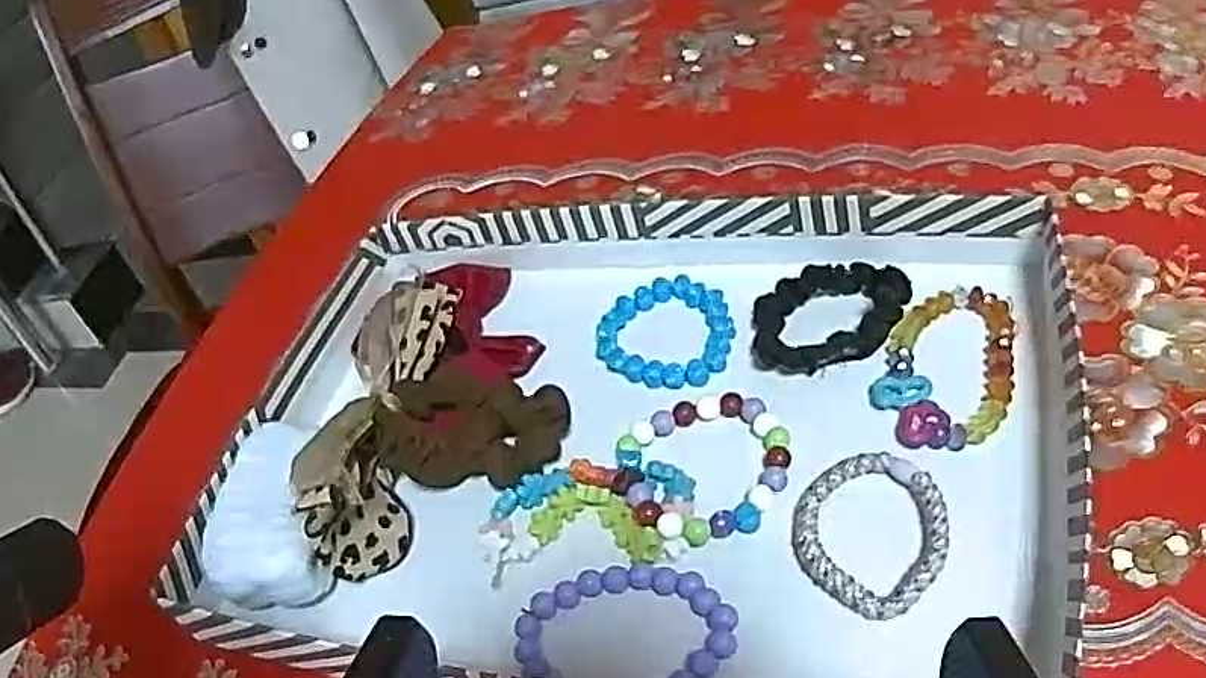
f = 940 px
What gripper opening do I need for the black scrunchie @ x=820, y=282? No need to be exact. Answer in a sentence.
The real-world width of the black scrunchie @ x=820, y=282 is close to 62 mm.
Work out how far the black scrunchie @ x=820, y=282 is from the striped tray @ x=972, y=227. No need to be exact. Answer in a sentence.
Between the black scrunchie @ x=820, y=282 and the striped tray @ x=972, y=227, the distance is 68 mm.
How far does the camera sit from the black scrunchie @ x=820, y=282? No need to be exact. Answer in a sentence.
The camera sees the black scrunchie @ x=820, y=282 at a depth of 386 mm.
